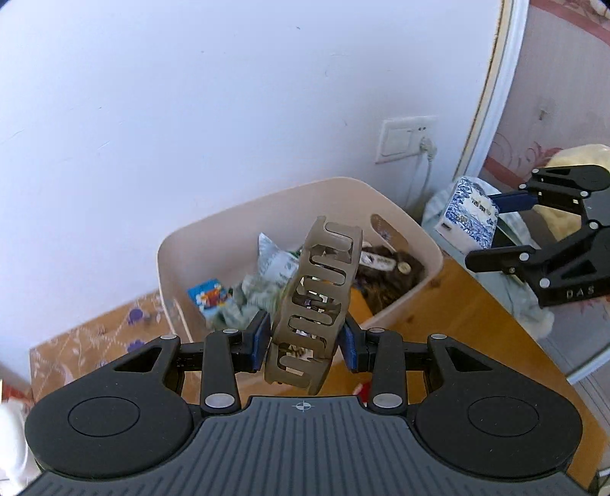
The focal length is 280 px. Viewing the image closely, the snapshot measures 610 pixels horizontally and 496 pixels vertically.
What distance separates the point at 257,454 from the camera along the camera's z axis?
0.147ft

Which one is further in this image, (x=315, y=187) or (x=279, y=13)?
(x=315, y=187)

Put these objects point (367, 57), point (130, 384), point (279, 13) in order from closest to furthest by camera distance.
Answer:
point (130, 384)
point (279, 13)
point (367, 57)

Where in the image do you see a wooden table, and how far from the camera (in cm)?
[457, 328], 37.6 cm

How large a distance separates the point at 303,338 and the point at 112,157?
0.969 ft

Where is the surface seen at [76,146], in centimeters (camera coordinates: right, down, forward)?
(-25.6, -12.0, 22.0)

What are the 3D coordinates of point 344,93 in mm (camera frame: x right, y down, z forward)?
(50, -213, 330)

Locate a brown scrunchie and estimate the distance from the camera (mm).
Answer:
(389,274), 359 mm

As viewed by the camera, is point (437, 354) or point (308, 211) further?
point (308, 211)

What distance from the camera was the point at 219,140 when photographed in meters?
0.300

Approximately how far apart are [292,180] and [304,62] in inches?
6.43

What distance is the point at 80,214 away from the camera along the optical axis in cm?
27.3

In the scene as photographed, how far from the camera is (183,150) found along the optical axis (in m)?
0.290

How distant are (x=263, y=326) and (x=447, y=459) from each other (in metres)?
0.091

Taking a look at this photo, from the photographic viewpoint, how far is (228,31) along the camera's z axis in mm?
215

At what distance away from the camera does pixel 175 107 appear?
25.1cm

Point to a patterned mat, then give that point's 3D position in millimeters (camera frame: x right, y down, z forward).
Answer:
(95, 339), at (-301, 121, 309)

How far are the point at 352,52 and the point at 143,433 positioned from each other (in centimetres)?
39.6

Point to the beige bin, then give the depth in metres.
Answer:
(183, 244), 0.318 metres

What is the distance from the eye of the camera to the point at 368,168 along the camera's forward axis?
0.457 meters

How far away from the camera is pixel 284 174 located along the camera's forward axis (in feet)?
1.212
